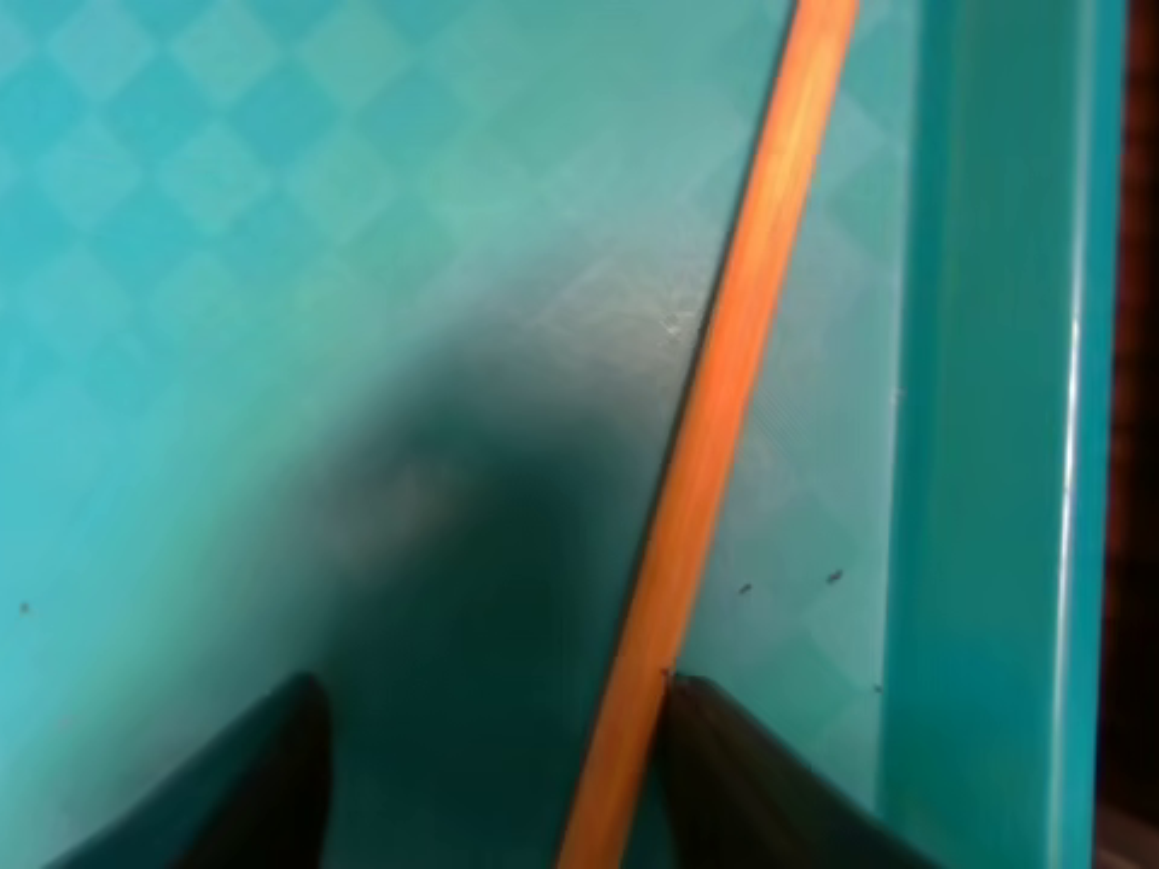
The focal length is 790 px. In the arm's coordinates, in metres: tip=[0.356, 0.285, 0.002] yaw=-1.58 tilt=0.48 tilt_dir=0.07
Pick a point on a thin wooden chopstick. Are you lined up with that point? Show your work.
Thin wooden chopstick: at (682, 532)
Spot straight below the gripper: (495, 706)
Gap right in the picture ~ 0.024 m
Gap up in the picture ~ 0.022 m
Picture right, in the arm's axes = (cos(yaw), sin(yaw)) = (cos(-1.58), sin(-1.58)) = (-0.009, -1.000)
Picture up, in the arm's axes = (-sin(yaw), cos(yaw)) = (1.000, -0.009)
Move = gap right * picture right + gap up * picture up = 0.024 * (-0.009, -1.000) + 0.022 * (1.000, -0.009) = (0.022, -0.024) m
Goal = tip + move = (0.356, 0.285) + (0.022, -0.024) = (0.378, 0.261) m
Length of the move = sqrt(0.022**2 + (-0.024)**2) = 0.033 m
Lined up (within 0.02 m)? 0.033 >= 0.02, so no
